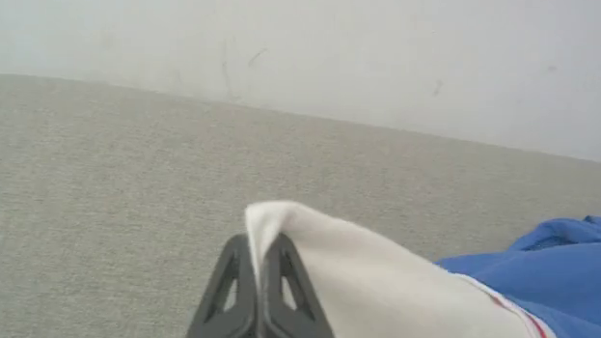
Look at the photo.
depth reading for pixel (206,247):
27.5 cm
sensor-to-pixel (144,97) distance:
45.0 cm
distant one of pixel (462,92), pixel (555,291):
pixel (462,92)
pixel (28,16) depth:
55.9 cm
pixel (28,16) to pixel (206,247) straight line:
45.5 cm
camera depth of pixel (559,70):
59.6 cm
